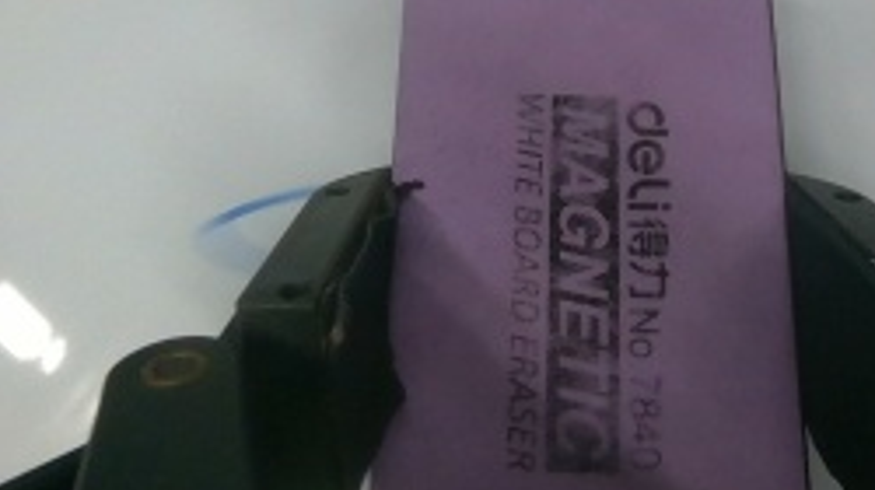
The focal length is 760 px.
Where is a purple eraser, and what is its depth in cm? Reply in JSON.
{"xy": [593, 463], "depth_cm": 7.8}
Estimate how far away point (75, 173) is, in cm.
12.9
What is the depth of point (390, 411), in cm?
8.1
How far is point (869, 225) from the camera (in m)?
0.080
